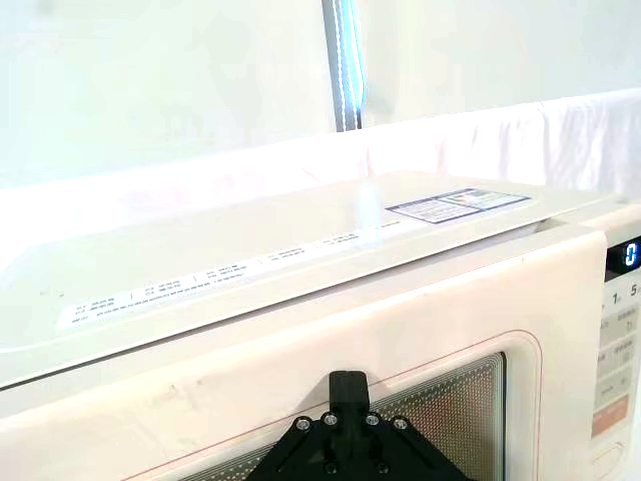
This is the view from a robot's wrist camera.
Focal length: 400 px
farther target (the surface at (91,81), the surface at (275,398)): the surface at (91,81)
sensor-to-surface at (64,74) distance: 62.8 centimetres
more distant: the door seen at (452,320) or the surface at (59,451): the door seen at (452,320)
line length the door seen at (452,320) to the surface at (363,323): 4.7 centimetres
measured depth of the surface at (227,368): 16.5 centimetres
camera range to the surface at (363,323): 17.8 centimetres
